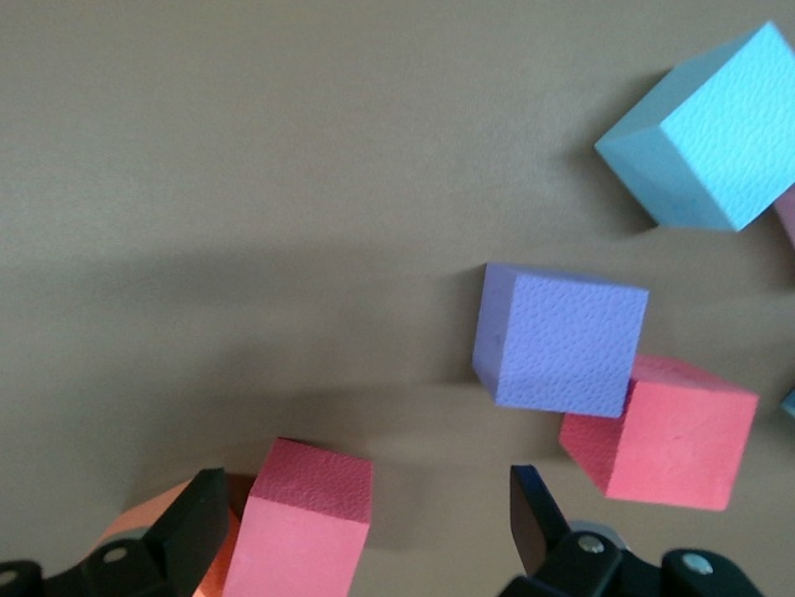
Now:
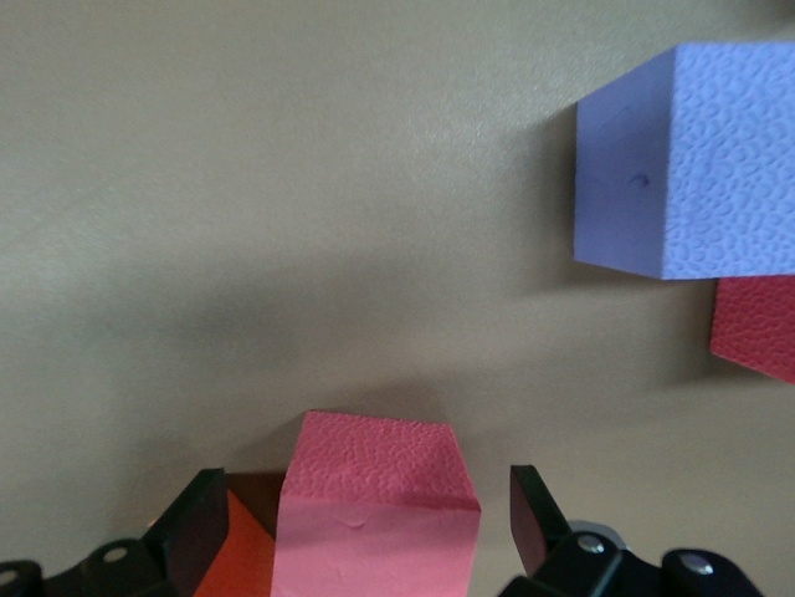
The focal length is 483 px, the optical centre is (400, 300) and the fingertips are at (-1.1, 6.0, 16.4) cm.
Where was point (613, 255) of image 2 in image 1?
[483, 376]
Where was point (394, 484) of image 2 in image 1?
[320, 499]
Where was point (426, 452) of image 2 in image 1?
[348, 480]
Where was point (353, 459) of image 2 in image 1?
[299, 478]
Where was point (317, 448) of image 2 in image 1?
[277, 467]
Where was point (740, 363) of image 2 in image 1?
[574, 457]
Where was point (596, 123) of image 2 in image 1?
[490, 286]
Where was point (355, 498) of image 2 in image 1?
[294, 505]
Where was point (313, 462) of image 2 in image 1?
[273, 476]
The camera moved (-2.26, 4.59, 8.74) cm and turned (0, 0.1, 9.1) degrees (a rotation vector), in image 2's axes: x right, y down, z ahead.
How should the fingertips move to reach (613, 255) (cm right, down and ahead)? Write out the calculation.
Same point in image 1: (483, 376)
Lens distortion: small
Without the rotation = (483, 376) rotated by (0, -0.1, -9.1) degrees = (493, 362)
Disparity in x = 493 − 613 = -120 px
Pixels from centre = 493 − 400 = 93 px
Depth = (focal length × move right − pixels from centre × move ahead) ÷ disparity = (483 × (-2.26) − 93 × 8.74) ÷ (-120) = (-1091.58 − 812.82) ÷ (-120) = -1904.4 ÷ (-120) = 15.9 cm
Right of the camera = (x − centre x) × depth ÷ focal length = (613 − 400) × 15.9 ÷ 483 = 7.0 cm
Down from the camera = (y − centre y) × depth ÷ focal length = (255 − 300) × 15.9 ÷ 483 = -1.5 cm
From the fingertips = (right, down, depth) − fingertips = (7.0, -1.5, 15.9) − (-1.1, 6.0, 16.4) = (8.1, -7.5, -0.5) cm
Would the fingertips close on that exact spot? no
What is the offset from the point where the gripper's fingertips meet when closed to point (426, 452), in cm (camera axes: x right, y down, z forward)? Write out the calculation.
Same point in image 1: (348, 480)
Lens distortion: small
Without the rotation = (348, 480) rotated by (0, -0.1, -9.1) degrees = (376, 486)
Disparity in x = 376 − 426 = -50 px
Pixels from centre = 376 − 400 = -24 px
Depth = (focal length × move right − pixels from centre × move ahead) ÷ disparity = (483 × (-2.26) − (-24) × 8.74) ÷ (-50) = (-1091.58 − (-209.76)) ÷ (-50) = -881.82 ÷ (-50) = 17.6 cm
Right of the camera = (x − centre x) × depth ÷ focal length = (426 − 400) × 17.6 ÷ 483 = 0.9 cm
Down from the camera = (y − centre y) × depth ÷ focal length = (452 − 300) × 17.6 ÷ 483 = 5.5 cm
From the fingertips = (right, down, depth) − fingertips = (0.9, 5.5, 17.6) − (-1.1, 6.0, 16.4) = (2.0, -0.5, 1.2) cm
Would the fingertips close on that exact spot? maybe
